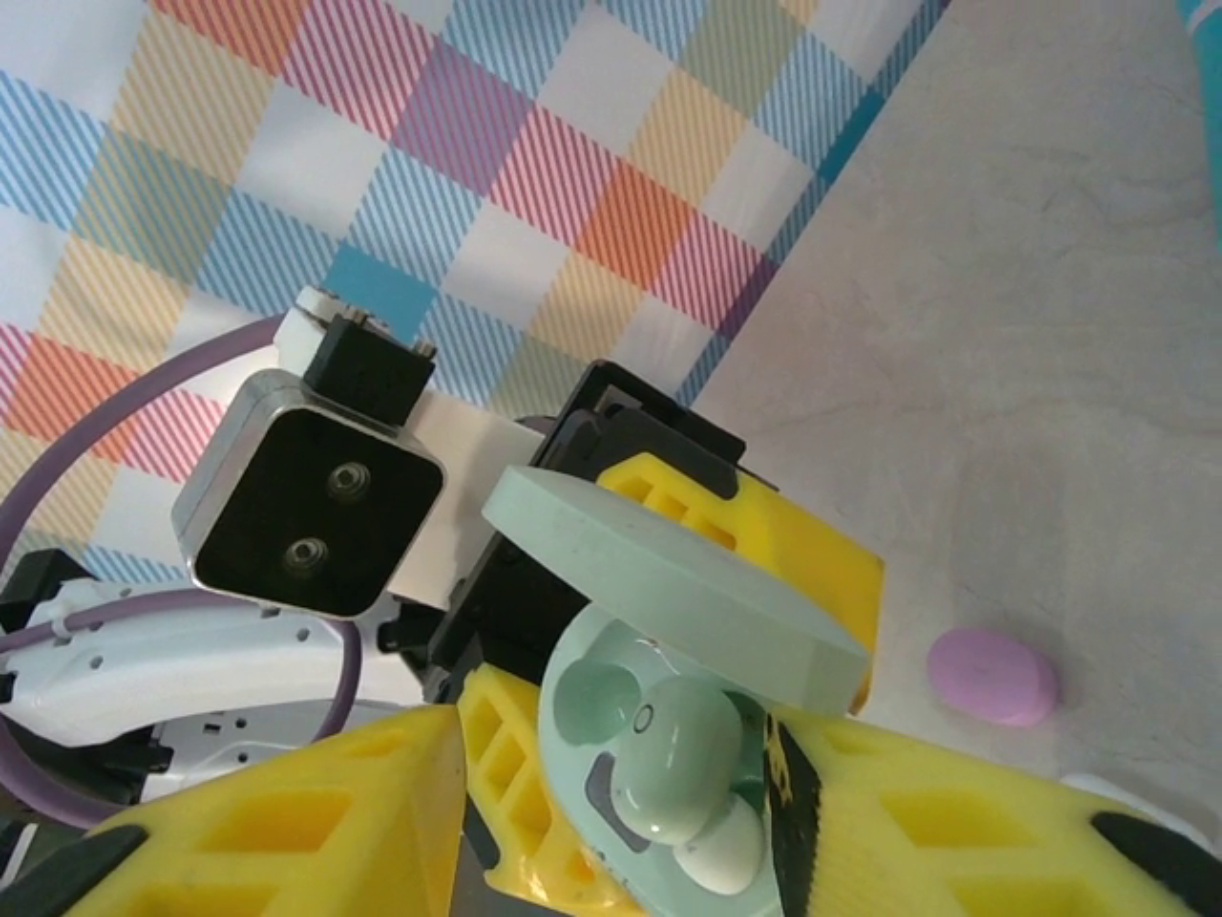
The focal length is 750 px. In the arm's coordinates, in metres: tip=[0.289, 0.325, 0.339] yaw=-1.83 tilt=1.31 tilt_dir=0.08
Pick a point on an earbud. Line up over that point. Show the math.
Earbud: at (692, 761)
Spot straight below the gripper: (665, 757)
Offset right in the picture ≈ 0.002 m
Offset up in the picture ≈ 0.000 m
Picture right, in the arm's axes = (cos(yaw), sin(yaw)) = (cos(-1.83), sin(-1.83)) = (-0.256, -0.967)
Picture up, in the arm's axes = (-sin(yaw), cos(yaw)) = (0.967, -0.256)
Move = offset right · picture right + offset up · picture up = 0.002 · (-0.256, -0.967) + 0.000 · (0.967, -0.256) = (-0.001, -0.002) m
Target = tip + move = (0.289, 0.325) + (-0.001, -0.002) = (0.288, 0.323) m
Length of the move = √((-0.001)² + (-0.002)²) = 0.002 m
Lined up before moving (within 0.02 m)? 0.002 < 0.02, so yes
